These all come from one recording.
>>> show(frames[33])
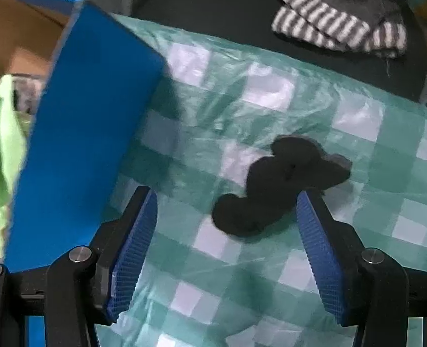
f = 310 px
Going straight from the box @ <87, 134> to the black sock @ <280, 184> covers 0.12 m.
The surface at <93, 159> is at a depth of 0.21 m.
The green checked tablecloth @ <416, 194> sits 0.20 m from the camera.
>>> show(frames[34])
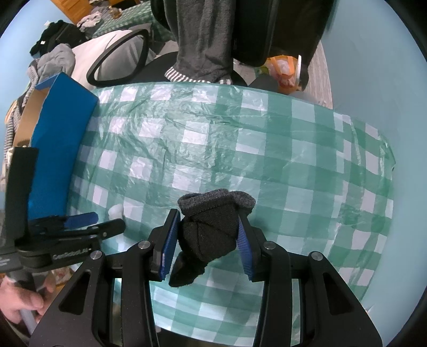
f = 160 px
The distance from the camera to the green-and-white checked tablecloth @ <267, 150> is 0.19 m.
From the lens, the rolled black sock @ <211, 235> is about 0.10 m away.
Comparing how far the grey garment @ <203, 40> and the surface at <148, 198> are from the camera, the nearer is the surface at <148, 198>.
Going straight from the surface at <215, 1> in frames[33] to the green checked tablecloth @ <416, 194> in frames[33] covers 0.42 m.
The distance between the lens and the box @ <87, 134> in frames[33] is 0.19 m.
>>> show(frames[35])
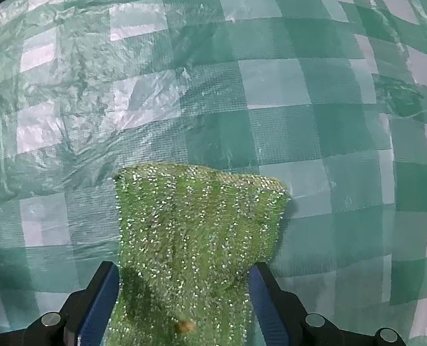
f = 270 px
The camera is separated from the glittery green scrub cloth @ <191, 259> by 0.12 m.
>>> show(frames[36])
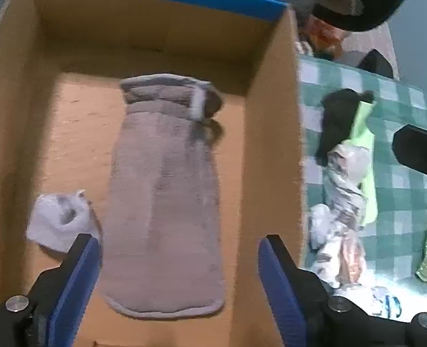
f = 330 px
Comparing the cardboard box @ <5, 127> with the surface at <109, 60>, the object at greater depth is the surface at <109, 60>.
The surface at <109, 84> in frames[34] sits 0.50 m from the camera.
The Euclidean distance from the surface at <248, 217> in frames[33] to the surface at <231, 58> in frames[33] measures 0.12 m.
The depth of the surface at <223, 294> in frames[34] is 0.17 m.
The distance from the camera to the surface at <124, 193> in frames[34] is 0.22 m.
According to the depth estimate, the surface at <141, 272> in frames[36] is 0.26 m from the camera.
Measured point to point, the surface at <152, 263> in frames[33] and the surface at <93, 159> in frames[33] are 0.10 m apart.
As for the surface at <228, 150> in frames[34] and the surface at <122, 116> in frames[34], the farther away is the surface at <122, 116> in frames[34].
